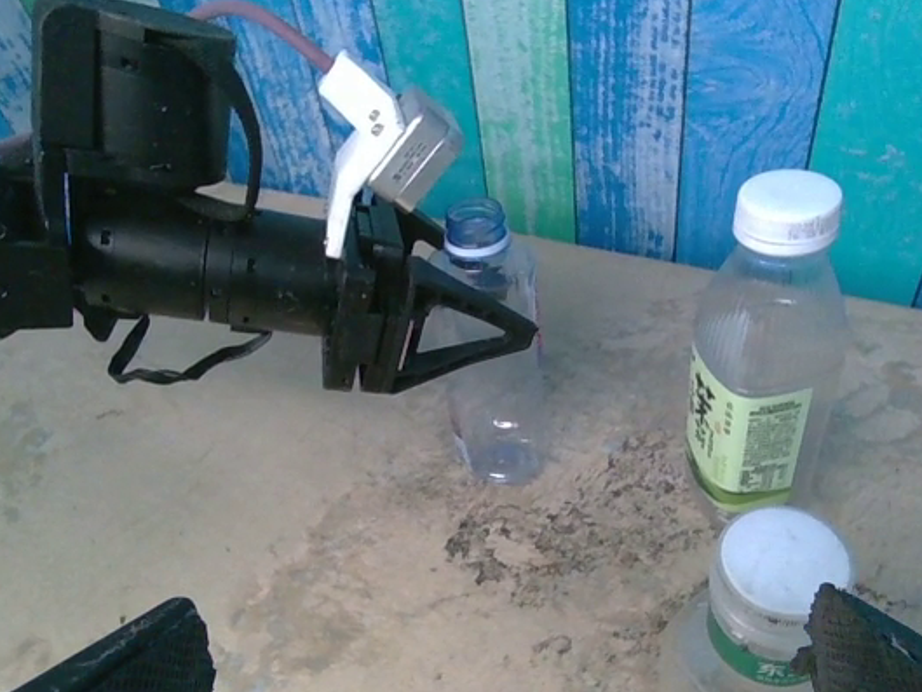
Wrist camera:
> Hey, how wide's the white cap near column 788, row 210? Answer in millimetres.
38mm
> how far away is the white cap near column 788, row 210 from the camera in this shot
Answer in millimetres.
263mm
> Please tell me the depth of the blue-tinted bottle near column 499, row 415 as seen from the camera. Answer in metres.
0.401m
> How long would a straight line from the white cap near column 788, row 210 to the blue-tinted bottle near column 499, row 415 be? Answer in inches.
7.7in
